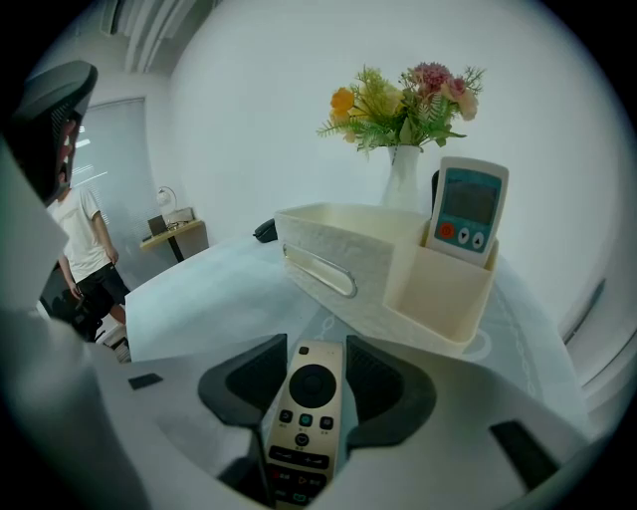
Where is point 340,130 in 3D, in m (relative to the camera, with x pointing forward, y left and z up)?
(0.183, -0.034, 0.191)

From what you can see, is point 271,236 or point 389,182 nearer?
point 389,182

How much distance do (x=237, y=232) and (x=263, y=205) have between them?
1.200ft

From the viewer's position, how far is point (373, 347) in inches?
3.03

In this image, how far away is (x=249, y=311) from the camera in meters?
0.185

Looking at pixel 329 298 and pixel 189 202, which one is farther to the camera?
pixel 189 202

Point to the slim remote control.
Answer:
(308, 419)

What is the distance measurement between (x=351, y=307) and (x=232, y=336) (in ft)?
0.456

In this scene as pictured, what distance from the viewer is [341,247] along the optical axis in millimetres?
119

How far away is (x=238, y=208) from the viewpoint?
81.8 centimetres

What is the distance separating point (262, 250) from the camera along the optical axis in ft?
1.173

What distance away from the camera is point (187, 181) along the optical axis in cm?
104.4

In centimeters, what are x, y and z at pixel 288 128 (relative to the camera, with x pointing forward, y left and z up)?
(46.1, 11.4, 49.5)

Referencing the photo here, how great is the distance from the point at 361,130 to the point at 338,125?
36 mm

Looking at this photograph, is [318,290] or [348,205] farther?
[348,205]

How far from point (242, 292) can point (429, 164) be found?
1.787 feet

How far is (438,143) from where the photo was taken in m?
0.185

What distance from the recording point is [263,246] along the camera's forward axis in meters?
0.377
